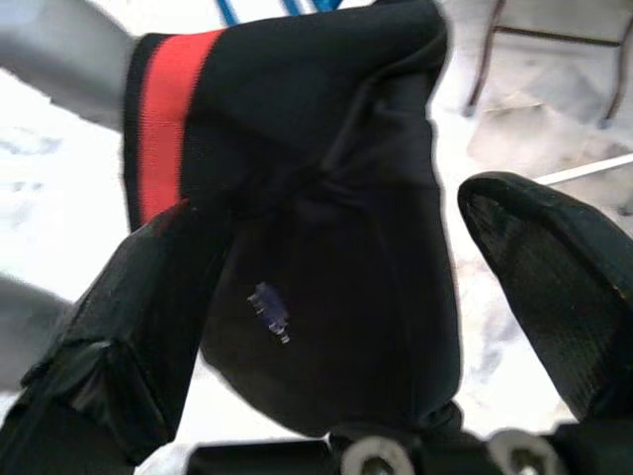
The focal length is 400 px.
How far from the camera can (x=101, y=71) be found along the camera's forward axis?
0.761ft

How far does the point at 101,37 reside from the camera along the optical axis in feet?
0.79

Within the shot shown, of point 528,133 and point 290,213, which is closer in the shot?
point 290,213

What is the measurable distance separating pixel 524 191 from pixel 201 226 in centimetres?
6.7

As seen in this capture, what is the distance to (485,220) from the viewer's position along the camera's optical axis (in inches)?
3.64

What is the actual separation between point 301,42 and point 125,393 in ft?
0.29

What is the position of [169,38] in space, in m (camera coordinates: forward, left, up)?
(0.106, 0.040, 0.052)

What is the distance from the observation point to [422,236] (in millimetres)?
113

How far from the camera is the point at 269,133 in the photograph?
0.10 metres

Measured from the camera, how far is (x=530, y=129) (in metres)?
1.00

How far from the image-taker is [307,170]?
0.11 m

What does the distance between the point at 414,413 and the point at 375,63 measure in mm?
97

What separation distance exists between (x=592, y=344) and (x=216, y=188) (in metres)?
0.09

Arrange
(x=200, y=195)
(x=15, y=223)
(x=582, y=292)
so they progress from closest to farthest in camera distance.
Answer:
1. (x=582, y=292)
2. (x=200, y=195)
3. (x=15, y=223)

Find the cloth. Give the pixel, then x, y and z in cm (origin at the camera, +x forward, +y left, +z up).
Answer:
(325, 148), at (10.9, -0.2, 2.3)

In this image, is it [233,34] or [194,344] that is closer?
[194,344]

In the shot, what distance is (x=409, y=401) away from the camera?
0.11 meters

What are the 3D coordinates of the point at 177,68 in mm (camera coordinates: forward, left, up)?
(101, 36, 42)
